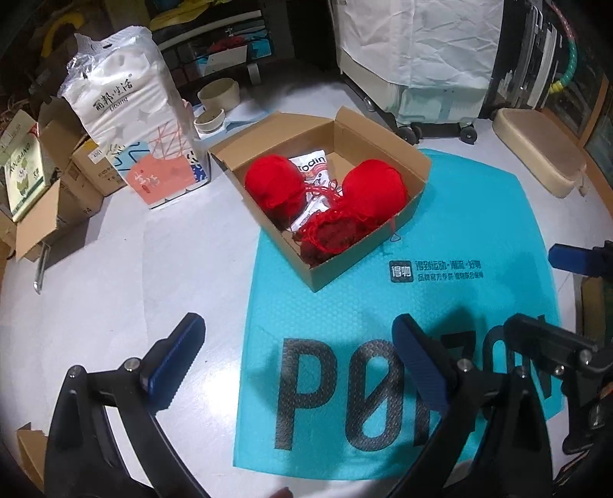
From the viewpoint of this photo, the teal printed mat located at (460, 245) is 35.5 centimeters away.
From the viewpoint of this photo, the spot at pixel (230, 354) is 32.4 centimeters away.
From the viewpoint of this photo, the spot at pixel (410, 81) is 34.4 centimeters away.
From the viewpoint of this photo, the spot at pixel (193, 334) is 9.4 centimeters away.
